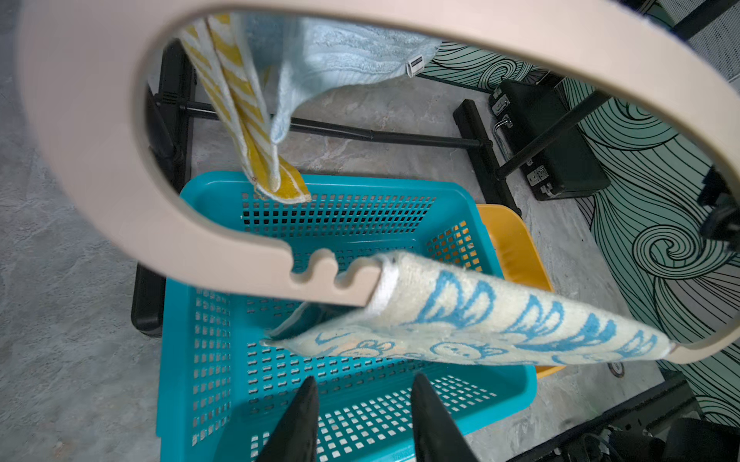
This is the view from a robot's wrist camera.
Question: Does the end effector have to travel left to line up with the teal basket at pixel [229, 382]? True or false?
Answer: true

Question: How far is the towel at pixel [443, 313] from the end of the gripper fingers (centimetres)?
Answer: 4.0 cm

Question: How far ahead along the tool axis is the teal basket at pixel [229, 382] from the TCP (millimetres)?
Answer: 117 mm

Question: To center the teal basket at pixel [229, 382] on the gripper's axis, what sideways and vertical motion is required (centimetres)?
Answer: 14.3 cm left, 16.5 cm down

